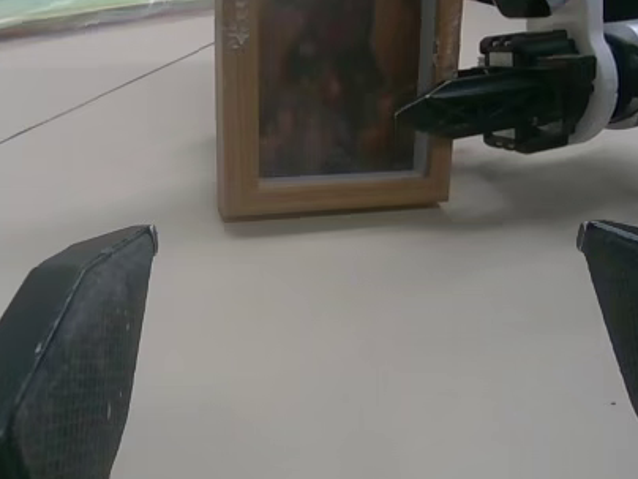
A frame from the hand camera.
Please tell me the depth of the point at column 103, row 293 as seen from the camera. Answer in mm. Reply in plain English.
From where the picture was taken, the point at column 103, row 293 is about 78 millimetres away.
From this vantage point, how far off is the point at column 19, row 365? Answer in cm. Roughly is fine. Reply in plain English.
The range from the camera to the point at column 19, row 365 is 6 centimetres.
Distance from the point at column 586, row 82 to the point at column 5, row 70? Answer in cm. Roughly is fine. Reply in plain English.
Going straight from the point at column 5, row 70 to the point at column 586, row 82 covers 36 centimetres.
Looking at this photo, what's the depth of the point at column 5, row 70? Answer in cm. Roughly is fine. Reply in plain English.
The range from the camera to the point at column 5, row 70 is 40 centimetres.
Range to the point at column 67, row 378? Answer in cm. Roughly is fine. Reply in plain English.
Seen from the camera, the point at column 67, row 378 lies at a depth of 7 centimetres.
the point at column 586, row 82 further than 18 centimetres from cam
yep
